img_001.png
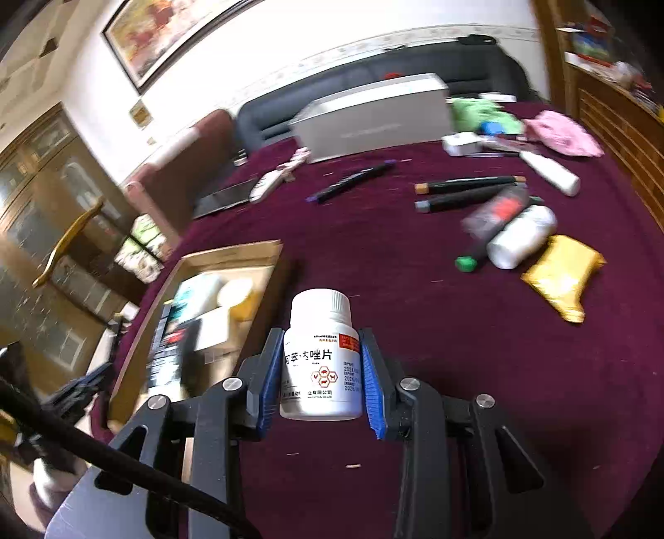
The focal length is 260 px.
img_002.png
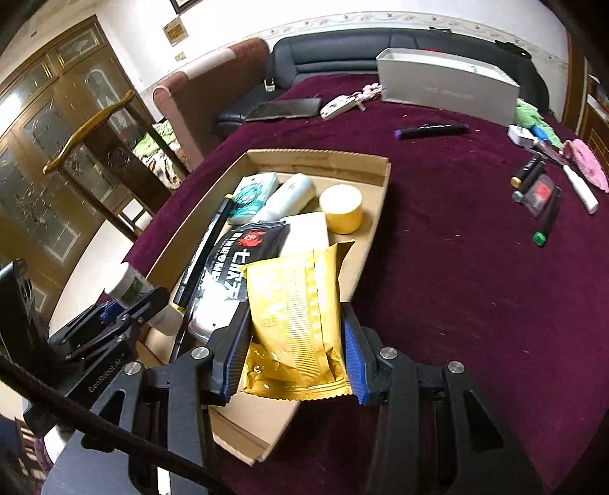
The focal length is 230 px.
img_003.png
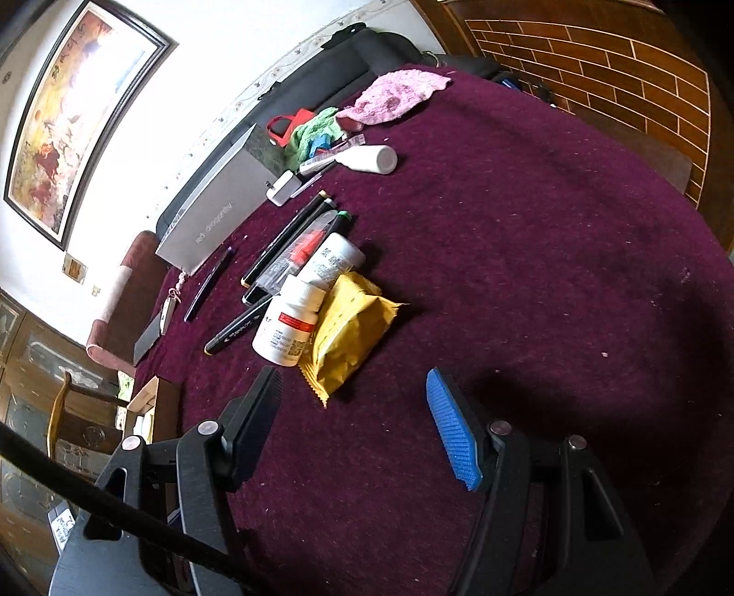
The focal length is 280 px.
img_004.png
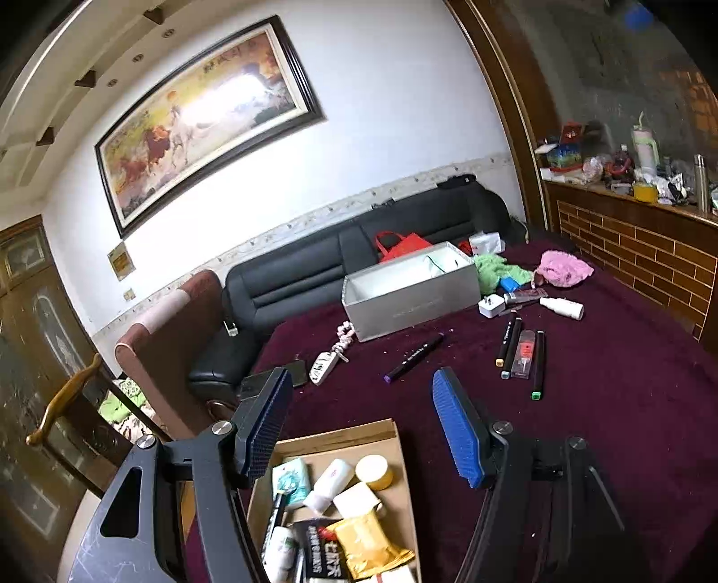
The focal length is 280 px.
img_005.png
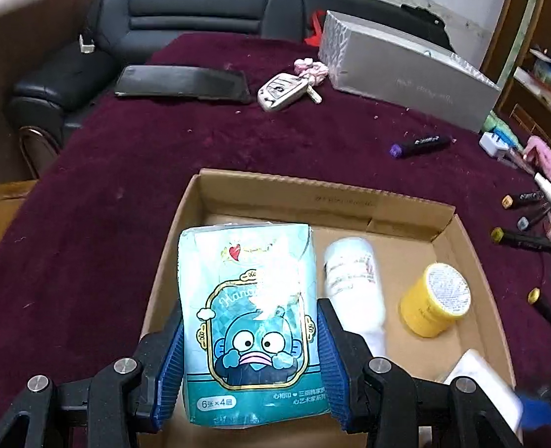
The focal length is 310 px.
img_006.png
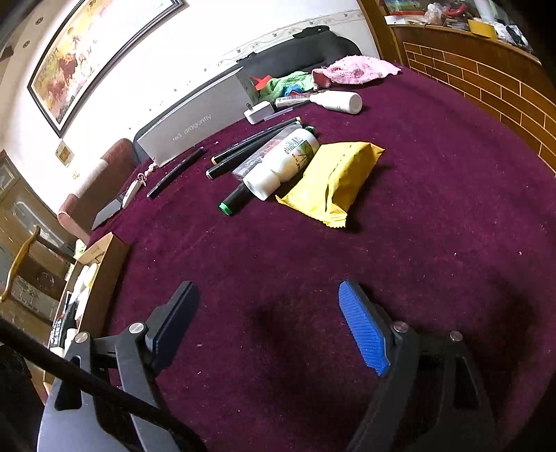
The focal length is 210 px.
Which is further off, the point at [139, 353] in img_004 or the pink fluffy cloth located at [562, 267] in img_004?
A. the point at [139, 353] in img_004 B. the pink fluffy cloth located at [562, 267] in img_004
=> A.
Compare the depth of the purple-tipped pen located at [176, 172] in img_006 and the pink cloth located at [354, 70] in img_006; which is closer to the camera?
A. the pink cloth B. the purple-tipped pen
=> A.
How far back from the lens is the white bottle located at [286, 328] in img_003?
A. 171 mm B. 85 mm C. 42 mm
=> A.
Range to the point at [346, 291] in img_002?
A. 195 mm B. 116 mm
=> A.
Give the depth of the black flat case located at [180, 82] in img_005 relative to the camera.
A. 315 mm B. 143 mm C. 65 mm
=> A.
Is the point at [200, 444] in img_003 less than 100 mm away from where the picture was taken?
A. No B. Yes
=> B.
